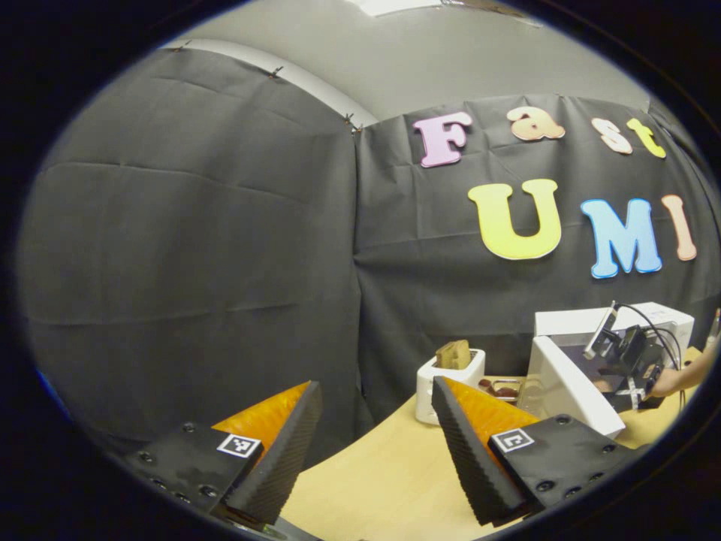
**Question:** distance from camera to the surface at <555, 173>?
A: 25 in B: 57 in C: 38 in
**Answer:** A

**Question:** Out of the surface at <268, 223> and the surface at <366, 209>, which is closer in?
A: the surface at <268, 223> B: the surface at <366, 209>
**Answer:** A

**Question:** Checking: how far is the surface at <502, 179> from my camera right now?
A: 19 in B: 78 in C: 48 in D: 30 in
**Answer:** D

